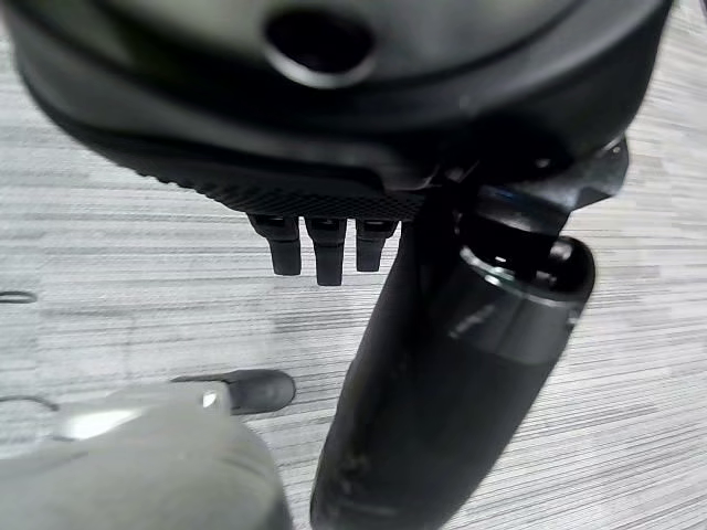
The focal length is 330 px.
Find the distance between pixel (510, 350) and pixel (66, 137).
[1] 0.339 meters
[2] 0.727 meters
2
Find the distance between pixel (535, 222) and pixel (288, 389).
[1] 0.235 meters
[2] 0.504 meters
2
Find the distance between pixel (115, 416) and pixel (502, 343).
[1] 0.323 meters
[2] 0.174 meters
1
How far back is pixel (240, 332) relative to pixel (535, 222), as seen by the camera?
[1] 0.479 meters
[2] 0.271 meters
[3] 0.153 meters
1
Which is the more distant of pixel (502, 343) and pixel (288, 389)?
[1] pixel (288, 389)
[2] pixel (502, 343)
1
